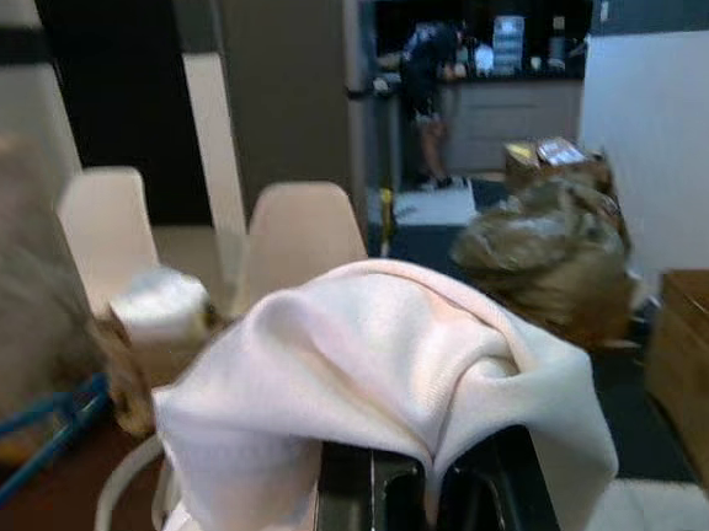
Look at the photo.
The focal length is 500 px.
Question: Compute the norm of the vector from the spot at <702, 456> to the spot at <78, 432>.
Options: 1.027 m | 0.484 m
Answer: 1.027 m

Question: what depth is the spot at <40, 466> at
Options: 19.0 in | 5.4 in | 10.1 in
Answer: 19.0 in

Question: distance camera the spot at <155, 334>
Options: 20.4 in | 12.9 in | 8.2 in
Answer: 20.4 in

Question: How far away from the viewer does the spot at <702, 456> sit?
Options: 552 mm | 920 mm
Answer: 920 mm

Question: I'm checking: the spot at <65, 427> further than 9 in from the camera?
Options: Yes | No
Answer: Yes

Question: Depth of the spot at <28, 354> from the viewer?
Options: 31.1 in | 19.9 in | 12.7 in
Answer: 19.9 in

